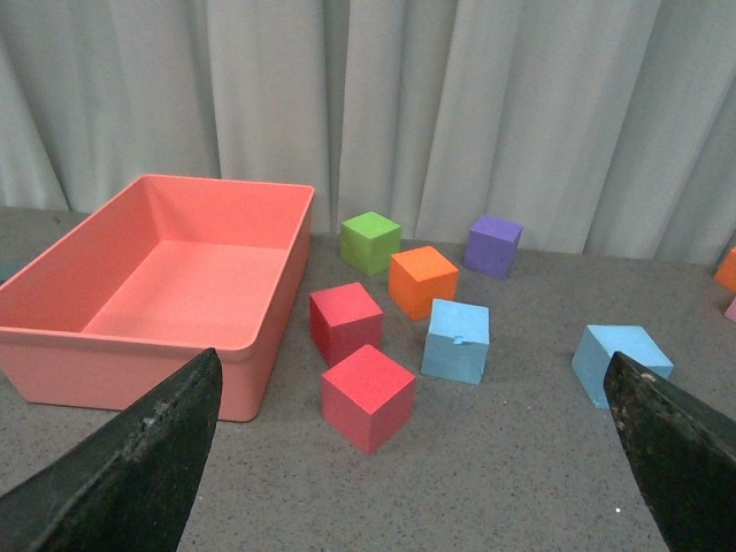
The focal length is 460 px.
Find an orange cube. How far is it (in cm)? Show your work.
Position in the image: (422, 276)
Opposite edges: (394, 301), (445, 258)
Span in pixels = sqrt((445 - 394)^2 + (301 - 258)^2) = 67 px
Physical span ≈ 8.3 cm
Depth = focal length * physical span / span in pixels = 460 * 8.3 / 67 = 57.0 cm
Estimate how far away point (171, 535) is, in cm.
8.1
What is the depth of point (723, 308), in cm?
62.1
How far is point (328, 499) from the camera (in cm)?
36.3
